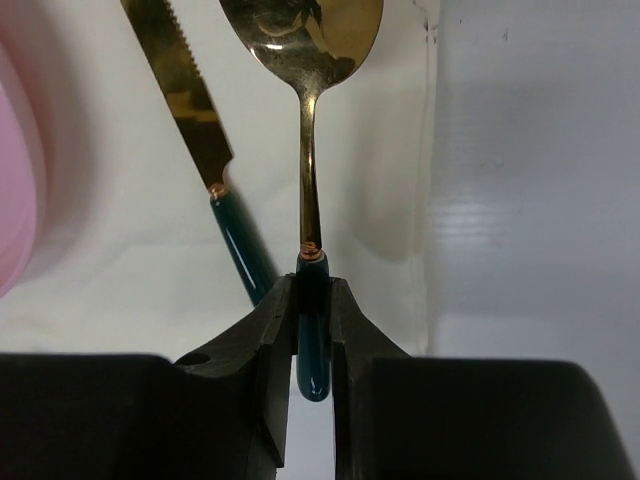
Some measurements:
Would you say the gold spoon located at column 308, row 150 is behind point column 621, row 253, depth-wise, from the camera's view?
=> no
Would you say point column 175, row 335 is behind point column 321, row 340, depth-wise, from the camera's view?
=> yes
Would you say point column 30, row 33 is behind point column 76, row 359, depth-wise, from the camera's view?
=> yes
Would you say point column 562, row 300 is behind the knife located at column 200, row 120, depth-wise, from the camera's view?
=> yes
How far does the camera sit from point column 489, row 226 in cm? Just the number.
=> 17.0
Measure how far point column 30, row 33 and the gold spoon located at column 308, row 150 are from each other. In cm, please. Just the number.
=> 11.4
